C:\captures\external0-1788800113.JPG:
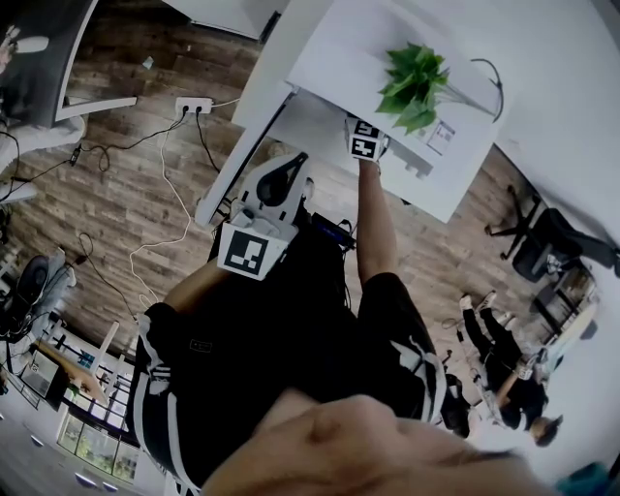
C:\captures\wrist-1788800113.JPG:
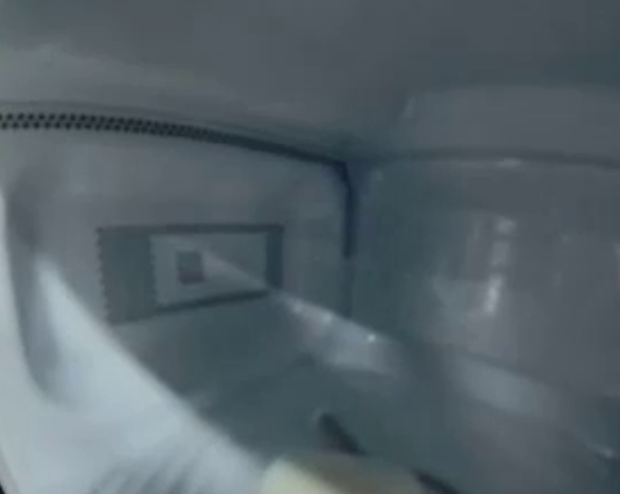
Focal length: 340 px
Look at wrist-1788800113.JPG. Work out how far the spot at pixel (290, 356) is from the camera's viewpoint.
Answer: I'd estimate 25.6 centimetres.
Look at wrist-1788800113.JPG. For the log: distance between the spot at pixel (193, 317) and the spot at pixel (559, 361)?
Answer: It's about 23.9 centimetres.
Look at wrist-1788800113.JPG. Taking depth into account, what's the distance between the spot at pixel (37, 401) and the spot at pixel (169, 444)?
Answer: The distance is about 7.3 centimetres.
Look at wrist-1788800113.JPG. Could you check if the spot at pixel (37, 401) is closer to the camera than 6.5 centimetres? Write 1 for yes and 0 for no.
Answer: 0
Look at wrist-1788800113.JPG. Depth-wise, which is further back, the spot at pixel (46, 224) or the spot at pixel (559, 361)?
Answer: The spot at pixel (559, 361) is the more distant one.
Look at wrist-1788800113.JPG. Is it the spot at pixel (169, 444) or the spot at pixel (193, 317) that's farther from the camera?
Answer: The spot at pixel (193, 317) is further.
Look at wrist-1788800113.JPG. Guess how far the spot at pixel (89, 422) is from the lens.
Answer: Somewhere near 14.7 centimetres.
